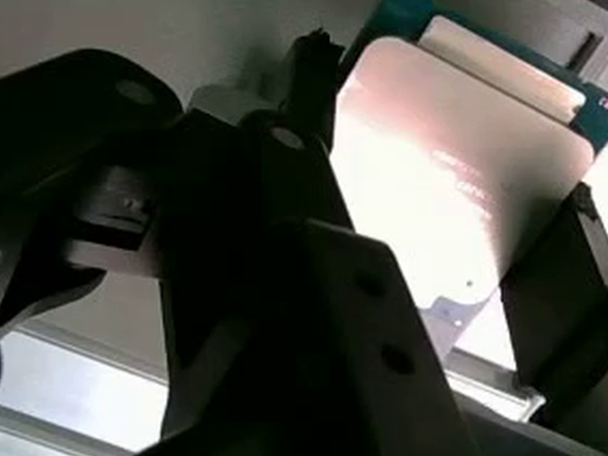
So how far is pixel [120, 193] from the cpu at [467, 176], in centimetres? About 6.0cm.
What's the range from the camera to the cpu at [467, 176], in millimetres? About 139mm.
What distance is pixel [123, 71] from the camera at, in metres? It's about 0.110m away.
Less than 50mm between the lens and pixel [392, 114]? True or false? False.
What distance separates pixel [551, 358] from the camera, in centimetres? Close to 12.7cm.
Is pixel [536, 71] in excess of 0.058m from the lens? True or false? True.
